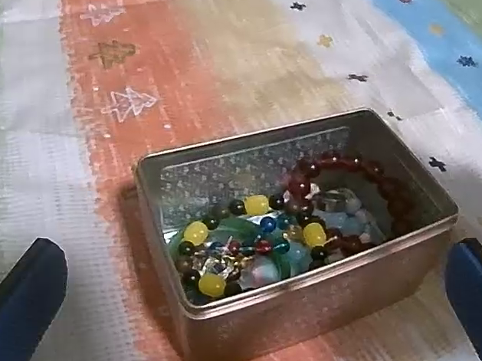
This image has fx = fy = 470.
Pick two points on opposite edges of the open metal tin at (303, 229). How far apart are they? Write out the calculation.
True span: about 11.3 cm
Endpoints: (276, 128), (330, 330)
Span in pixels = sqrt((330 - 276)^2 + (330 - 128)^2) = 209 px
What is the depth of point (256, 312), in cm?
18.4
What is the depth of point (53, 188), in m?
0.283
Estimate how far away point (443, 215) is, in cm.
22.4
